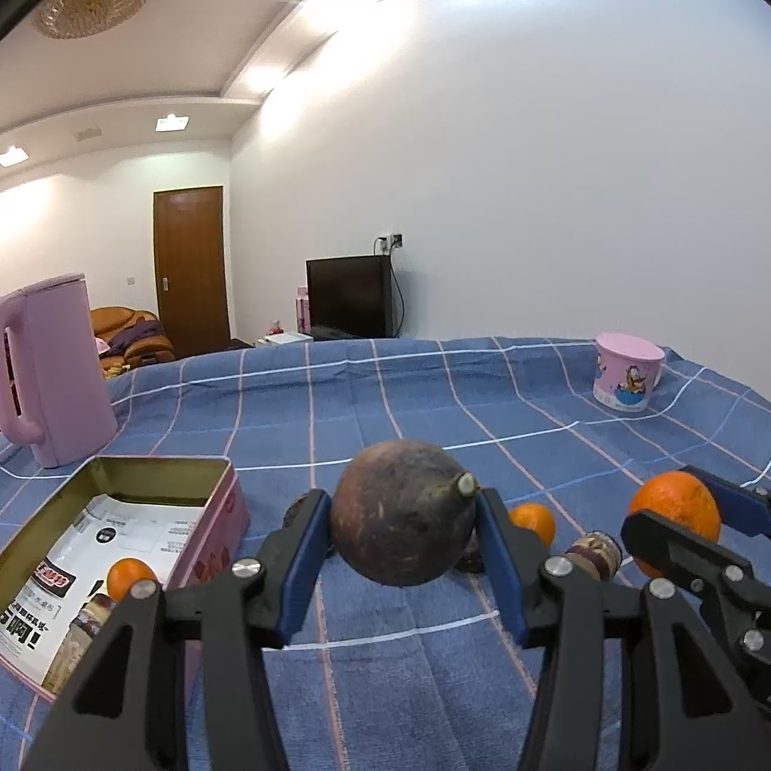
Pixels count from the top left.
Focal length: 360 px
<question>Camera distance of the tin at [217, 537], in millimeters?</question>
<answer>185 mm.</answer>
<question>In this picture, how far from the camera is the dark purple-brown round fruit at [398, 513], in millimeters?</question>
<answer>97 mm.</answer>
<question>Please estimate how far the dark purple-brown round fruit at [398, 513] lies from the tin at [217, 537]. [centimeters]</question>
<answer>14.8 cm.</answer>
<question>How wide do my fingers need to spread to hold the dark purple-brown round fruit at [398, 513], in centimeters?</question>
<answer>4.4 cm.</answer>
